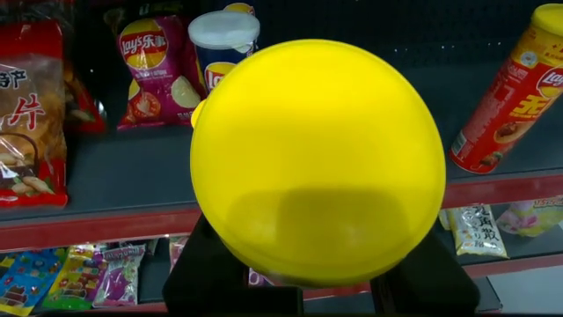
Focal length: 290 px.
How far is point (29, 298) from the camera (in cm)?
70.3
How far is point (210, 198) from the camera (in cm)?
6.9
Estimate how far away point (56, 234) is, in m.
0.39
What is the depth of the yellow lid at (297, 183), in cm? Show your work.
Real size ≈ 6.3 cm
Endpoints: (231, 250), (404, 77)
Size in the image = √((404 - 231)² + (250 - 77)²) = 245 px
Depth = focal length × real size / size in the image = 290 × 6.3 / 245 = 7.5 cm
